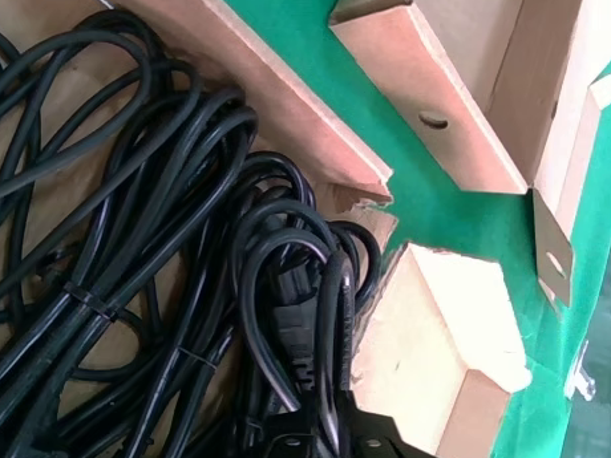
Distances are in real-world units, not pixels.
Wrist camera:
**Distance between the spot at pixel (468, 320) and the spot at pixel (609, 189) please
Use a full sentence.**
The vector from the spot at pixel (468, 320) to the spot at pixel (609, 189) has a length of 403 millimeters.

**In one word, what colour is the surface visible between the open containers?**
Green

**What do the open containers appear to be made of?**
They appear to be made of brown cardboard.

**Straight-line distance, the spot @ (299, 348) to the spot at pixel (484, 375)? Use a full sentence.**
As the crow flies, the spot @ (299, 348) to the spot at pixel (484, 375) is 244 millimeters.

**Tell me how far into the scene the spot at pixel (177, 270) sits, measured from the camera. Use a full sentence.**
The depth of the spot at pixel (177, 270) is 229 millimeters.

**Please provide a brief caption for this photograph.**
Bundled black cables beside open boxes

